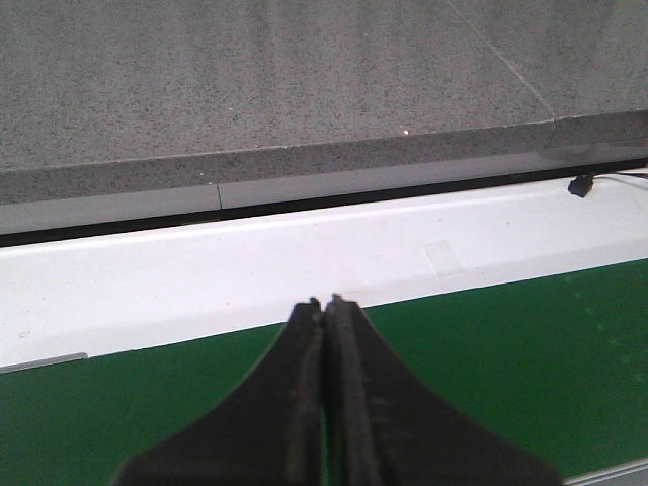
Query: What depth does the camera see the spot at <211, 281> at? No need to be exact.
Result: About 49 centimetres
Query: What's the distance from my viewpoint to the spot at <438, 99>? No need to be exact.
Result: About 57 centimetres
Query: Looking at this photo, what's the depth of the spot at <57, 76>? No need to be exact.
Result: About 60 centimetres
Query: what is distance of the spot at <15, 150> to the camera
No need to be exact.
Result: About 49 centimetres
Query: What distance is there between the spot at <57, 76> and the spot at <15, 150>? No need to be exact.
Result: About 15 centimetres
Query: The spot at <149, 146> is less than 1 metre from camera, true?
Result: Yes
